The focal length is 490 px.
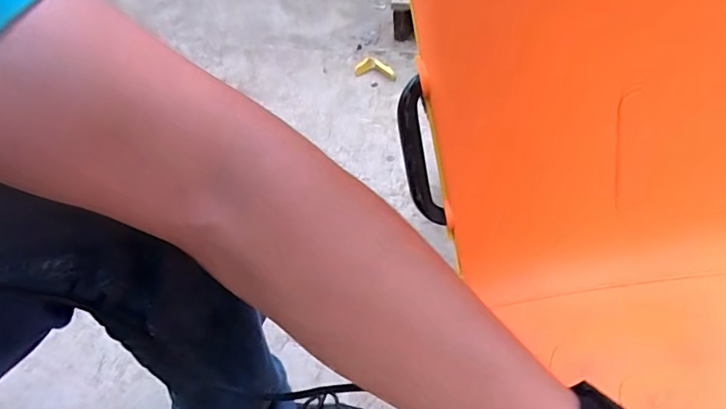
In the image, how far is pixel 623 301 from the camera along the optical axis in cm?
40.6

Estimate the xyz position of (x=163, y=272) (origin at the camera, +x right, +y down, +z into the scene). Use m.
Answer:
(-0.122, 0.041, 0.300)

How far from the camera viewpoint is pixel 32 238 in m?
0.250

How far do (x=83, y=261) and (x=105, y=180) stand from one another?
0.088 meters

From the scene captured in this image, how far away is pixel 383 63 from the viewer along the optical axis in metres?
1.302

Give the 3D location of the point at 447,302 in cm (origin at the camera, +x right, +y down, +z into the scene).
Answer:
(3.5, 4.0, 20.1)

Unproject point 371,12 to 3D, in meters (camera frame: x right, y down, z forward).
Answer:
(0.031, -0.657, 1.660)

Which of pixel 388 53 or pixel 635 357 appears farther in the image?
pixel 388 53

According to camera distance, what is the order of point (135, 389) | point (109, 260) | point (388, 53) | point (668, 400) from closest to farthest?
point (109, 260), point (668, 400), point (135, 389), point (388, 53)

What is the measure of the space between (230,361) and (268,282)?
7.48 inches

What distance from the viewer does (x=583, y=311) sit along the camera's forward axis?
410mm

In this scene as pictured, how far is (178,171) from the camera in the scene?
0.202 metres

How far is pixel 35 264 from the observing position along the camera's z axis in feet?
0.831

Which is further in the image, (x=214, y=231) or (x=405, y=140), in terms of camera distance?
(x=405, y=140)

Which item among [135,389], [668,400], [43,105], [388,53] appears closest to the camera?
[43,105]

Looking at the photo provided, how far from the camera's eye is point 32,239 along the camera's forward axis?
250 millimetres

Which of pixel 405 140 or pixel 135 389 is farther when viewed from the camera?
pixel 135 389

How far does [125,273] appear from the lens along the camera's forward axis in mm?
284

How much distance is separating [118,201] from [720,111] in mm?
425

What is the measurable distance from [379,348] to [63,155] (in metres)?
0.149

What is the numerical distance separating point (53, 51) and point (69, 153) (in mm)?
40

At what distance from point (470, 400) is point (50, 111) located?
20.2 centimetres

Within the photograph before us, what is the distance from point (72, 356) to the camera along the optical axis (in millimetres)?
701
